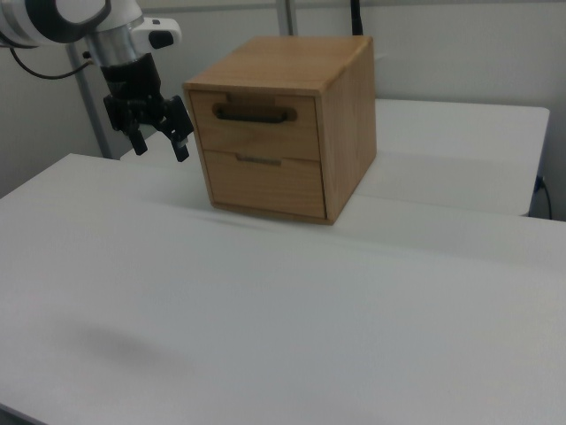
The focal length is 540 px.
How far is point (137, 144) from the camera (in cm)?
87.6
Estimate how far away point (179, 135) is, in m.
0.79
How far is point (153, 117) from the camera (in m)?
0.80
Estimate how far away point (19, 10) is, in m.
0.61
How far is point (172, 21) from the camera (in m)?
0.76
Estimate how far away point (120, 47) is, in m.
0.72
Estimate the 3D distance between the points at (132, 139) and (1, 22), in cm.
26.6
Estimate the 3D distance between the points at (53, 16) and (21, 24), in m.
0.04
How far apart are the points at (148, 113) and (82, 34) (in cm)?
16.1
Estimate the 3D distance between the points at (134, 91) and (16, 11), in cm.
18.6
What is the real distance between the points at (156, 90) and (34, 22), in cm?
20.0
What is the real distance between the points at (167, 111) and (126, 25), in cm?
12.7
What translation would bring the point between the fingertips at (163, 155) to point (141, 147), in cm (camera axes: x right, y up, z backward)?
-3.9, 1.5, -1.7
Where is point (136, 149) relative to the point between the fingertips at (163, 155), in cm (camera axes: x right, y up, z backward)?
-4.5, 1.1, -0.8
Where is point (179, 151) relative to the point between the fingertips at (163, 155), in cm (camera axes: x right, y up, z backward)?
3.4, 0.1, 4.1
